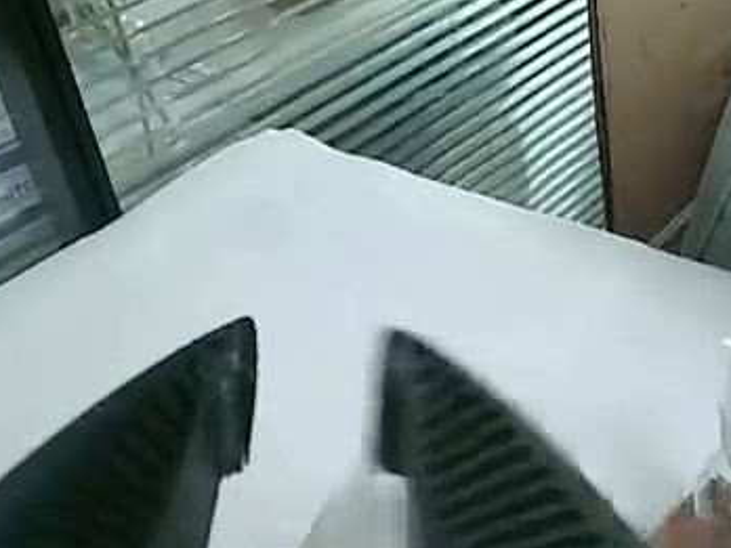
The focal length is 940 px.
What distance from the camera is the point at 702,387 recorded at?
0.531 meters

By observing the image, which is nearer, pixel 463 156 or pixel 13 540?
pixel 13 540

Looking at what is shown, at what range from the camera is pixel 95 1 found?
86.8 cm

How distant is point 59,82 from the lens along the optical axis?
83.6cm

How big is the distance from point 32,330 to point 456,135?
740 millimetres

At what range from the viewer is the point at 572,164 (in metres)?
1.487

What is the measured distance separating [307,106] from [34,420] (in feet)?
1.923

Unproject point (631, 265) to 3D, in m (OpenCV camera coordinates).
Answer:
(0.173, -0.006, 0.627)

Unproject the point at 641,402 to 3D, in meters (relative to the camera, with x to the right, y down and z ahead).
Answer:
(0.150, 0.069, 0.529)

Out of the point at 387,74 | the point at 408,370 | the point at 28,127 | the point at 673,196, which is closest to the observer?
the point at 408,370

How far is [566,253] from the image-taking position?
64.9 centimetres

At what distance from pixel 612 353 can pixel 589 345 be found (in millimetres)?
14

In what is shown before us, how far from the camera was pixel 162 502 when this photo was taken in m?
0.098

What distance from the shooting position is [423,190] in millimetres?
747

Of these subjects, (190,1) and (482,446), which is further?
(190,1)

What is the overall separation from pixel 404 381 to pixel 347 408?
1.462ft

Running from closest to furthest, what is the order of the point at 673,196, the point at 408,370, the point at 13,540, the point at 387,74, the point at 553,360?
the point at 13,540, the point at 408,370, the point at 553,360, the point at 387,74, the point at 673,196

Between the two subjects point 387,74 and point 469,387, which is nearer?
point 469,387

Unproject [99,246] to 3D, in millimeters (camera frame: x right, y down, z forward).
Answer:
(-214, -22, 756)

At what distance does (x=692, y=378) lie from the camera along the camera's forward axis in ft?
1.766

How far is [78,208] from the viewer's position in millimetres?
893

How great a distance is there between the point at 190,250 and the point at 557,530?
0.653m

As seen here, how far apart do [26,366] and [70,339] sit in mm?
34
